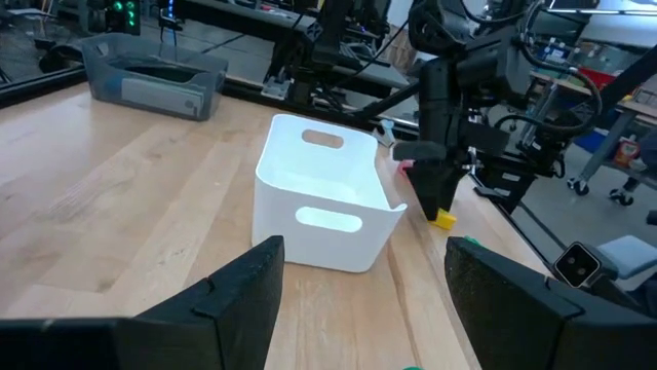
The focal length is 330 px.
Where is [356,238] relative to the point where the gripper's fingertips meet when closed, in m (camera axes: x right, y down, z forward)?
(0.013, 0.027, 0.193)

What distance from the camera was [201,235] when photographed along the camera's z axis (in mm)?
321

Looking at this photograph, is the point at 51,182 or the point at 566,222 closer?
the point at 51,182

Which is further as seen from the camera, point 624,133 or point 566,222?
point 624,133

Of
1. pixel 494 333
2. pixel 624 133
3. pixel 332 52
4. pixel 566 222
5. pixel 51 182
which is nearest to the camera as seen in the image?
pixel 494 333

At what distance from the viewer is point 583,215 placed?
3.03m

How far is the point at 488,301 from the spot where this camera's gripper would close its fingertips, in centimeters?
4.1

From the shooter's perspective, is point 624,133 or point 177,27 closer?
point 177,27

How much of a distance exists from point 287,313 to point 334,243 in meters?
0.07

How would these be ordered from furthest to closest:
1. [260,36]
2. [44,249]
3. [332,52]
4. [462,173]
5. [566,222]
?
1. [566,222]
2. [260,36]
3. [332,52]
4. [462,173]
5. [44,249]

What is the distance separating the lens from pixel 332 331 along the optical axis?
0.27 metres

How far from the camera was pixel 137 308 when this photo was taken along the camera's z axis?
0.24 meters

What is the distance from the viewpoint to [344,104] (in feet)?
2.66

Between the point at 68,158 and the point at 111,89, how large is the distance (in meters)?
0.19

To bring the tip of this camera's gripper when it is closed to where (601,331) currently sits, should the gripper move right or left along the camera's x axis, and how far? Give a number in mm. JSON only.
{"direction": "right", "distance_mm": 32}

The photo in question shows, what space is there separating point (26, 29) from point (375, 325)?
10.345ft

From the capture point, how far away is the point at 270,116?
667 mm

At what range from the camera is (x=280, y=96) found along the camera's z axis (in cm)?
73.5

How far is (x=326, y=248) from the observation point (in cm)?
30.9

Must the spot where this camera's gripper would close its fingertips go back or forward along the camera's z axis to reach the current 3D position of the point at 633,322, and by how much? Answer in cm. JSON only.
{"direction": "back", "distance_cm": 5.6}

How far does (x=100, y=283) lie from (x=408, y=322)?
9.88 inches

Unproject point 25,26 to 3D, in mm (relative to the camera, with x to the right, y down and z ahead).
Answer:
(-2138, -1134, 2306)

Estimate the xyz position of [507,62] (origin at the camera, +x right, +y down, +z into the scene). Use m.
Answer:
(0.190, -0.136, 0.356)

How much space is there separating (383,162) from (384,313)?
1.174 feet

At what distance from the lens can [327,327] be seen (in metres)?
0.27

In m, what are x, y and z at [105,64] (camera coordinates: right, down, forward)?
(-0.341, -0.188, 0.496)

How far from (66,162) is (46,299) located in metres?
0.20
